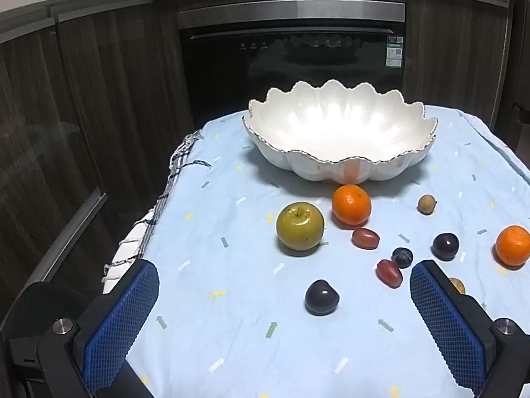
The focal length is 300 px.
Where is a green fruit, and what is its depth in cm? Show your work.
Position in the image: (300, 223)
Opposite edges: (300, 202), (300, 250)
Size in the image = 250 − 202 = 48 px
Physical size ≈ 4.7 cm
Distance = focal length × physical size ÷ size in the image = 300 × 4.7 ÷ 48 = 29.4 cm
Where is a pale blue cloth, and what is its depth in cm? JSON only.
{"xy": [333, 376], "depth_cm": 18.8}
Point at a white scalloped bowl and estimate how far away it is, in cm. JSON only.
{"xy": [347, 136], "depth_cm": 49.6}
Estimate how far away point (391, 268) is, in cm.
25.6
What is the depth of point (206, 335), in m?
0.221
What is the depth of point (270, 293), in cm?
25.8
